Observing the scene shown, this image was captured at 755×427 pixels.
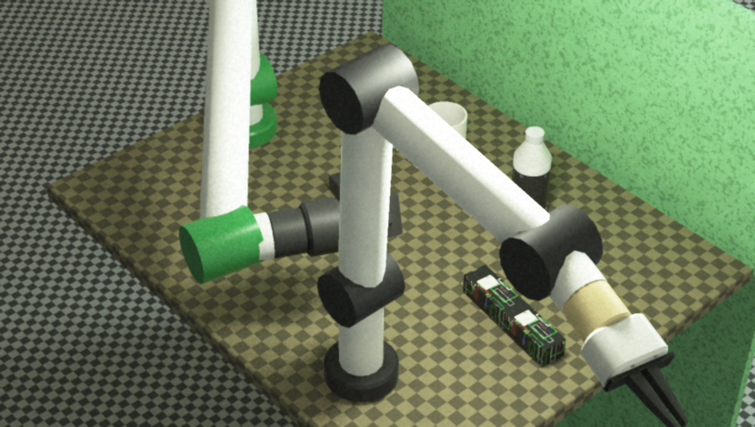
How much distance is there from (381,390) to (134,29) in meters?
2.405

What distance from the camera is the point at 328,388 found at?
80.15 inches

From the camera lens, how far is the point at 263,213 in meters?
2.011

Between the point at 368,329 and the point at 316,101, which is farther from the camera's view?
the point at 316,101

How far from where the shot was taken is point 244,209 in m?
1.995

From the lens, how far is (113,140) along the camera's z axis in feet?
12.254

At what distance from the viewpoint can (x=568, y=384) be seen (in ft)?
6.723

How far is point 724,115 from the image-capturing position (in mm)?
2199

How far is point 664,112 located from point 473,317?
0.487m

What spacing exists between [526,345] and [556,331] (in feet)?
0.166

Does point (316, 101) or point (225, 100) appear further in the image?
point (316, 101)

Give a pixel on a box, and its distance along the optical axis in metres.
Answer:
(514, 316), 2.104 metres

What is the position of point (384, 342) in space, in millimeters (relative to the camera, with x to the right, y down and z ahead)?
(10, 193, 2064)

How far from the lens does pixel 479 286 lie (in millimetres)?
2155

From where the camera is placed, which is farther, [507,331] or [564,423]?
[564,423]

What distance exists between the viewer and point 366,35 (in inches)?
108.87

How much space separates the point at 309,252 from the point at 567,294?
530mm

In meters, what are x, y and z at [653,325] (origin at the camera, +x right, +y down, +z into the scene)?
(0.429, 0.173, 2.145)
